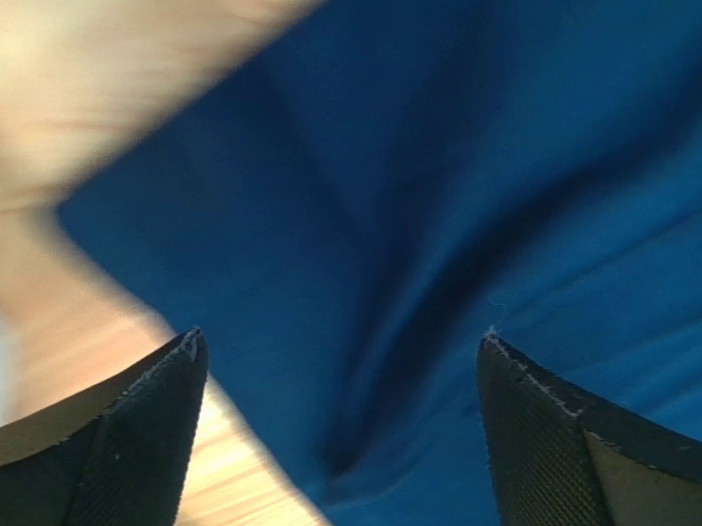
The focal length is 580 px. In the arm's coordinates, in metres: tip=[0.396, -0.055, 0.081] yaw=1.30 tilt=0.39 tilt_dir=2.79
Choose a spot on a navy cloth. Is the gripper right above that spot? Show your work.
Navy cloth: at (557, 147)
Spot straight below the gripper: (335, 240)
Gap right in the picture ~ 0.076 m
Gap up in the picture ~ 0.034 m
Picture right, in the arm's axes = (cos(yaw), sin(yaw)) = (cos(1.30), sin(1.30)) = (0.267, 0.964)
Picture up, in the arm's axes = (-sin(yaw), cos(yaw)) = (-0.964, 0.267)
Move = gap right * picture right + gap up * picture up = 0.076 * (0.267, 0.964) + 0.034 * (-0.964, 0.267) = (-0.012, 0.082) m
New position = tip + move = (0.396, -0.055) + (-0.012, 0.082) = (0.384, 0.027) m
Distance to move = sqrt((-0.012)**2 + 0.082**2) = 0.083 m
Lined up (within 0.02 m)? 0.083 >= 0.02, so no
